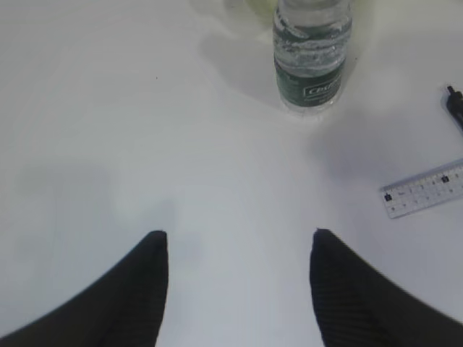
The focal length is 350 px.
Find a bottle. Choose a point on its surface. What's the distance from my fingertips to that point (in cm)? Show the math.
Where the fingertips would meet: pixel (238, 255), depth ~ 12.0 cm
Bottle: pixel (312, 29), depth ~ 24.4 cm
Ahead = object depth - fingertip depth = 24.4 - 12.0 = 12.4 cm
Right of the fingertips ~ 5.3 cm
Down from the fingertips ~ -12.2 cm
Total distance = sqrt(ahead**2 + right**2 + down**2) = sqrt(12.4**2 + 5.3**2 + (-12.2)**2) = 18.2 cm
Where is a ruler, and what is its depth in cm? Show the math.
Location: (436, 187)
Opposite edges: (420, 174), (431, 206)
Apparent span = sqrt((431 - 420)**2 + (206 - 174)**2) = 34 px
Physical span ~ 3.0 cm
Distance = focal length * physical span / apparent span = 350 * 3.0 / 34 = 30.9 cm
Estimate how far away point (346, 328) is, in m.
0.089
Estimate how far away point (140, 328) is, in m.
0.090
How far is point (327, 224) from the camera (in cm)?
33.2
